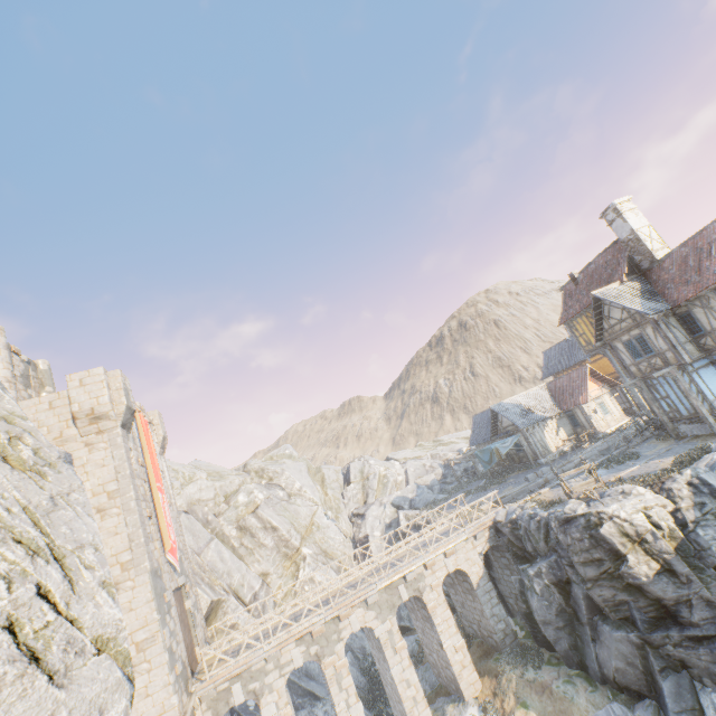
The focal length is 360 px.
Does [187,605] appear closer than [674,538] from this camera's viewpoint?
No

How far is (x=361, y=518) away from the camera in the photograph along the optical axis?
37750 millimetres

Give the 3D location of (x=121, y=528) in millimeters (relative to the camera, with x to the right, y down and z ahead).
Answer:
(-10141, 7312, 15344)

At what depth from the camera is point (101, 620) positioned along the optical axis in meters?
8.74

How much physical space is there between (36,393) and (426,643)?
27759 mm

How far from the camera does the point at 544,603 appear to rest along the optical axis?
17859 millimetres

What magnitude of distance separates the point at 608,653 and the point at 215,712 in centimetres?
1705

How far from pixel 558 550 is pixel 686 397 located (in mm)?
11973

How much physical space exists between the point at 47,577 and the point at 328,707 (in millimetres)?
21017

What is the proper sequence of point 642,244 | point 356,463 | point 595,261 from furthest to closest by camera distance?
point 356,463
point 595,261
point 642,244

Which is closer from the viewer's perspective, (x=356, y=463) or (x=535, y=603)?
(x=535, y=603)

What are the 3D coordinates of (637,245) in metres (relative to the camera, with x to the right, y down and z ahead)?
(18.01, -7.25, 23.09)

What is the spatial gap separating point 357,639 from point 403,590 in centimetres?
1333

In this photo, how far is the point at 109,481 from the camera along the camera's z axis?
15.9 metres

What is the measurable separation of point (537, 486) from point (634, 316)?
13402mm

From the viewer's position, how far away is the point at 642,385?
22547 millimetres

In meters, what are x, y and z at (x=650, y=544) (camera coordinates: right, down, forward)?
(11.46, 7.30, 14.02)

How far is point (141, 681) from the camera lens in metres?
13.6

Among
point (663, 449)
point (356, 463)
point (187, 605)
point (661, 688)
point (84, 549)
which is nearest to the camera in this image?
point (84, 549)

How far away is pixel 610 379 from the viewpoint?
111 ft

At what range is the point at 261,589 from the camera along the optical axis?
2872 cm

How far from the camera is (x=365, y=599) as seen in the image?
18.7 m

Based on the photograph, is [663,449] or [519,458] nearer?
[663,449]
